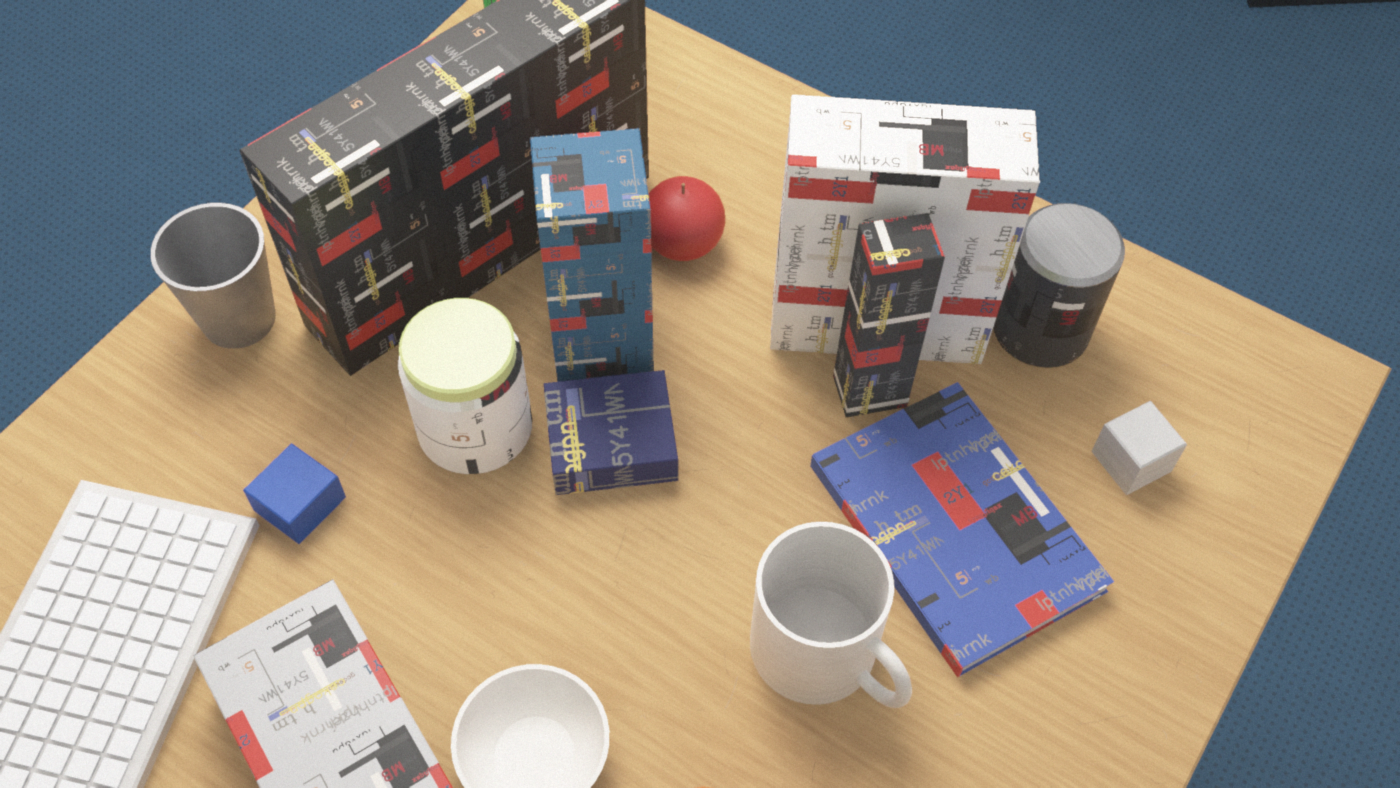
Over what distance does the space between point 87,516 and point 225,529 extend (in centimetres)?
9.8

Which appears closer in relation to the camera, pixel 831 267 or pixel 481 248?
pixel 831 267

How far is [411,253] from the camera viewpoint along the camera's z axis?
1041 millimetres

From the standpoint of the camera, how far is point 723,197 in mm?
1186

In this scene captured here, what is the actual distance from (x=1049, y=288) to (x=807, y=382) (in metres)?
0.189

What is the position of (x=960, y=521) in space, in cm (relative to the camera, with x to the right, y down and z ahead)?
(18.0, 8.8, 101.3)

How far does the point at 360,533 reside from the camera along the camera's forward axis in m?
1.020

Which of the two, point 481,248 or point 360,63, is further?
point 360,63

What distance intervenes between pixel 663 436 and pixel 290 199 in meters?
0.297

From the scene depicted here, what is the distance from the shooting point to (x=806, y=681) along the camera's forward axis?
36.48 inches

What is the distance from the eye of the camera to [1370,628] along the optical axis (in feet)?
5.943

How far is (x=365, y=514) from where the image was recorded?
3.372 ft

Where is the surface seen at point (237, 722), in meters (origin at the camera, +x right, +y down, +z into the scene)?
(-0.279, 0.198, 0.886)

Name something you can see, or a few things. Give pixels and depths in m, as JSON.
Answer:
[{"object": "book", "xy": [960, 527], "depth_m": 1.010}, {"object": "box", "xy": [439, 163], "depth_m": 0.996}]

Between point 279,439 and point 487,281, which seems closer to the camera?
point 279,439

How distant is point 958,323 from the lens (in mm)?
1060

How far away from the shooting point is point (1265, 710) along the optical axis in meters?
1.753

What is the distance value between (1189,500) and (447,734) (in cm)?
53.9
